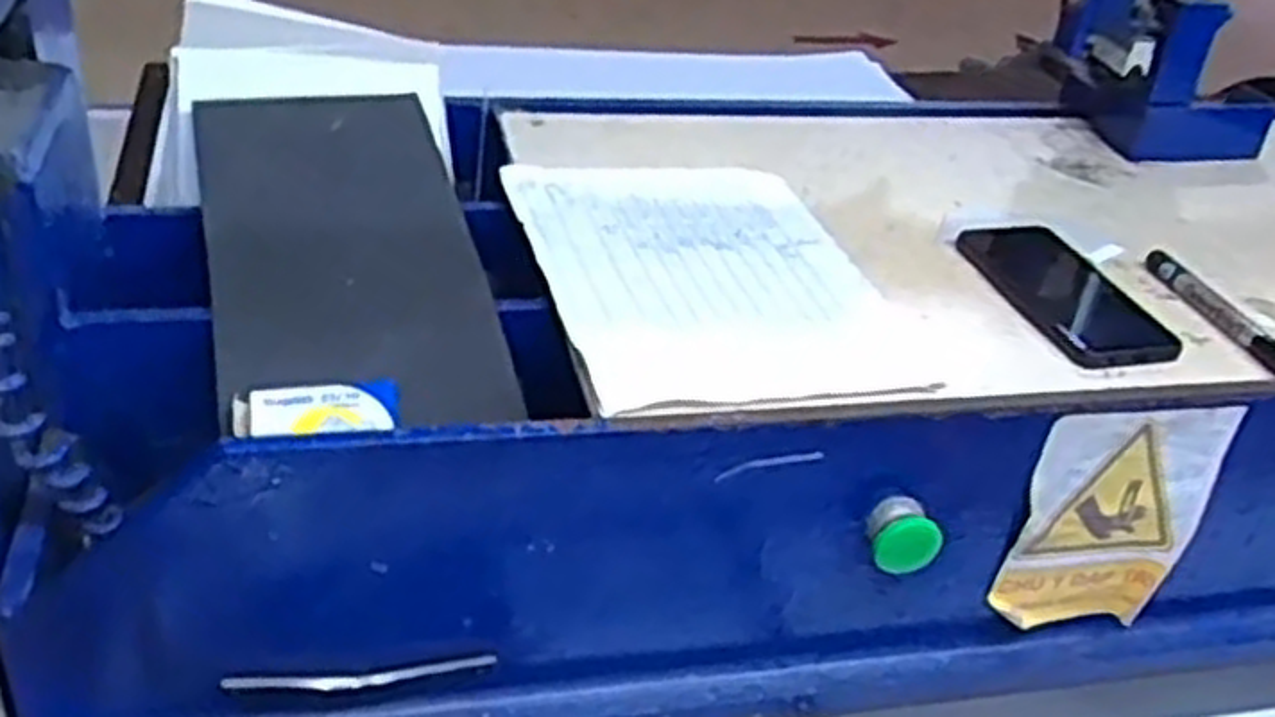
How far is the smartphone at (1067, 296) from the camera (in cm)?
79.1
